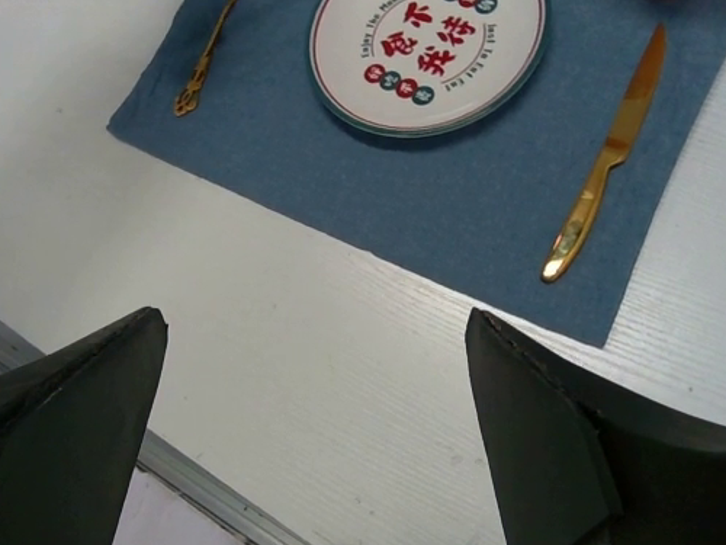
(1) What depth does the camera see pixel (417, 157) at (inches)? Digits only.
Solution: 17.8
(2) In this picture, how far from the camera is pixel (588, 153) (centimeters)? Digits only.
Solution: 41.7
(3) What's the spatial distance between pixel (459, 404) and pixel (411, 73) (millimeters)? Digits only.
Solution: 268
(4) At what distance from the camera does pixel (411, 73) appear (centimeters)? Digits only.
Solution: 47.1
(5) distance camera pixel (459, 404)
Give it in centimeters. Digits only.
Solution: 39.8
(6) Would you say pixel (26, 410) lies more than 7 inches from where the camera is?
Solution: No
